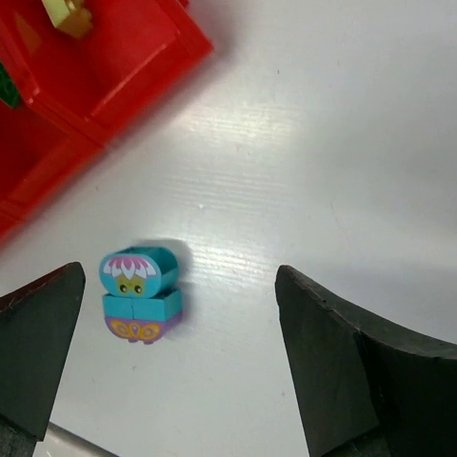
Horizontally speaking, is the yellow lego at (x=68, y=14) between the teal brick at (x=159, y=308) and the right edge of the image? no
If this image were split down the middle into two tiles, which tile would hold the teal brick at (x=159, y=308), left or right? left
